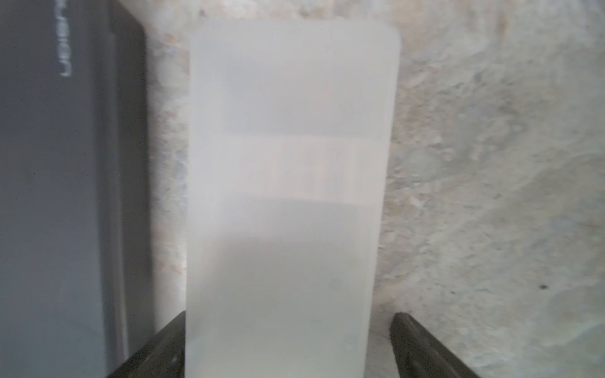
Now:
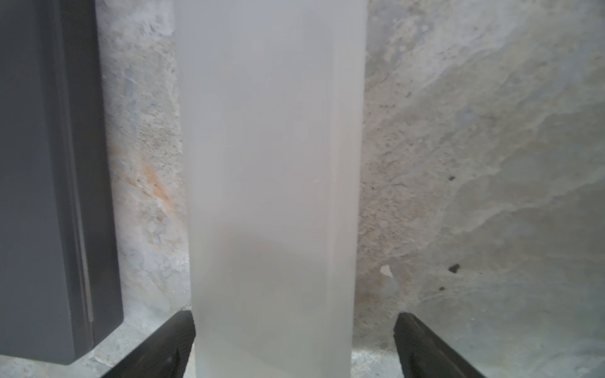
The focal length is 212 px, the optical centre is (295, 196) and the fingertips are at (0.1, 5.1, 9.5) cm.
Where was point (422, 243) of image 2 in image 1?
[507, 355]
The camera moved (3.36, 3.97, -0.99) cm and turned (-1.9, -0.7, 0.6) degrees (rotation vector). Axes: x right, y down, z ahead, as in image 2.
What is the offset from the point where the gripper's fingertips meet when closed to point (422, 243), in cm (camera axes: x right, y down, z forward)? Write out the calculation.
In image 1: (507, 355)
Lens distortion: small
Corrected for the turn = (507, 355) rotated by (1.9, 0.7, -0.6) degrees = (509, 344)
Parallax in y = 344 - 243 = 101 px
Pixels from centre = 344 - 196 = 148 px
Depth = (focal length * move down - pixels from centre * move ahead) / parallax = (212 * 3.97 - 148 * (-0.99)) / 101 = (841.64 - (-146.52)) / 101 = 988.16 / 101 = 9.8 cm
Right of the camera: about 5.9 cm
Down from the camera: about 2.0 cm
From the fingertips = (right, down, depth) - fingertips = (5.9, 2.0, 9.8) - (0.1, 5.1, 9.5) = (5.8, -3.1, 0.3) cm
Between the fingers? no
